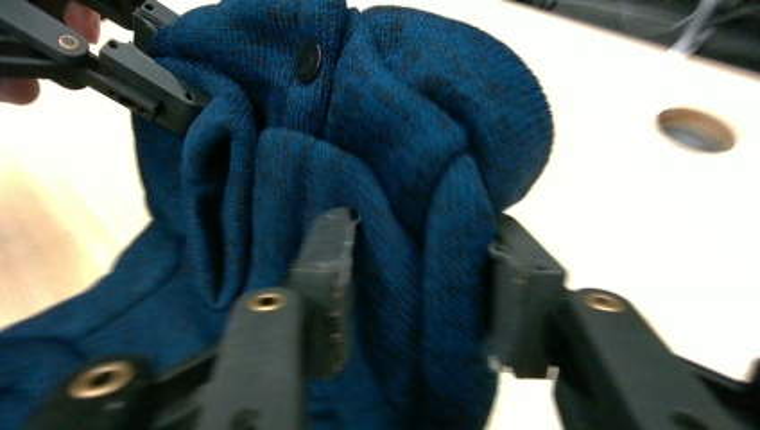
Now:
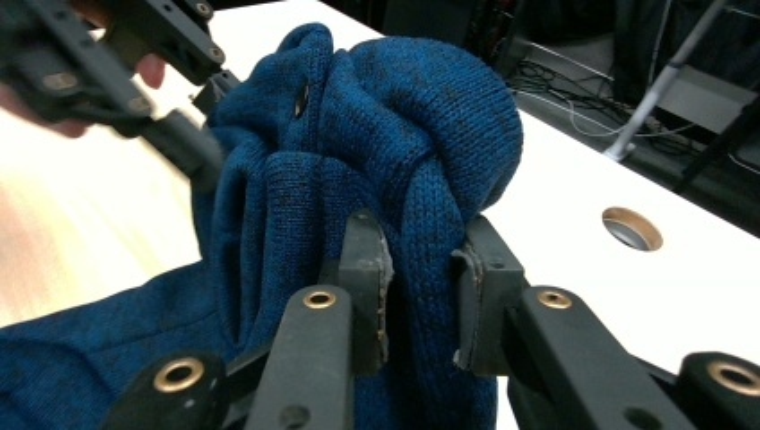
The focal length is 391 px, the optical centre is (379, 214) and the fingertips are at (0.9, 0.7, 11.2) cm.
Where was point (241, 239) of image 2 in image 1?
[224, 198]
